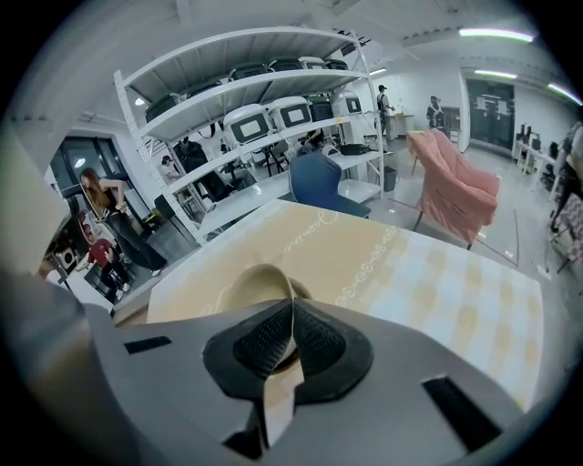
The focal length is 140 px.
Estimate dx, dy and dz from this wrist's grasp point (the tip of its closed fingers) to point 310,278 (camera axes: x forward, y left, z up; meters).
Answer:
(0.123, -0.035, -0.028)

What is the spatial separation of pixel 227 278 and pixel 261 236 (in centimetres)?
14.6

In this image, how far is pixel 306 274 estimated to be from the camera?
0.237 meters

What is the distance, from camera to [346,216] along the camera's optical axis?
331 millimetres

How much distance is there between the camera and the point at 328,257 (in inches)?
9.93

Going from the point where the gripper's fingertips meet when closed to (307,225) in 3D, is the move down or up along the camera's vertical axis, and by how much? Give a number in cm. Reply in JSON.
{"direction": "up", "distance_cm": 6.9}

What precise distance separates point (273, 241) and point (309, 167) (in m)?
0.844

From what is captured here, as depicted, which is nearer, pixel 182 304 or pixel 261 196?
pixel 182 304

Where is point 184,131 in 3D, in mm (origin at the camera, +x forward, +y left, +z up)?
(891, 1005, 918)

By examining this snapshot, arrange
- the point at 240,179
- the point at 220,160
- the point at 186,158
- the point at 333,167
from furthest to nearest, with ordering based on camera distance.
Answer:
the point at 240,179 > the point at 186,158 > the point at 333,167 > the point at 220,160

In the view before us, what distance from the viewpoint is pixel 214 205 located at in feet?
4.282

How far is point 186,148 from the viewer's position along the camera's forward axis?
106.0 cm

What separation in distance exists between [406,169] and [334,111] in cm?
208.2

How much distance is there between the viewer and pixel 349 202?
100.7cm

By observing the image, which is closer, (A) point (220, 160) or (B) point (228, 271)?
(B) point (228, 271)

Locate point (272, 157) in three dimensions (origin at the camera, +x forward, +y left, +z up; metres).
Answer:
(1.970, 0.328, 1.158)

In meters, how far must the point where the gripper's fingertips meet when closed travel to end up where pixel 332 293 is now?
0.118

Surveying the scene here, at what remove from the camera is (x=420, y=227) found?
1115 mm

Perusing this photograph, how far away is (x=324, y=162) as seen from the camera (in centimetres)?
100.5

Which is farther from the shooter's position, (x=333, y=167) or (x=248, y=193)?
(x=248, y=193)

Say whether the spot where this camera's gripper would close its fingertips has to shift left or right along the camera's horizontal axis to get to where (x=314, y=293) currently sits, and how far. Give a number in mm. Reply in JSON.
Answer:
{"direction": "right", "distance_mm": 40}

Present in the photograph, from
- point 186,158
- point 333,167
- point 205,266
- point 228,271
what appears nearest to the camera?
point 228,271

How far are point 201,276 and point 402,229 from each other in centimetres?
49.6

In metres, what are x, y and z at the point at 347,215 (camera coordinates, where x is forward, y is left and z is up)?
(0.332, -0.135, 0.041)

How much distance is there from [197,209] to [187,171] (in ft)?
7.330

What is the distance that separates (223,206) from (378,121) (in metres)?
1.800

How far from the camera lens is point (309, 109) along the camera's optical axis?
33.46 inches
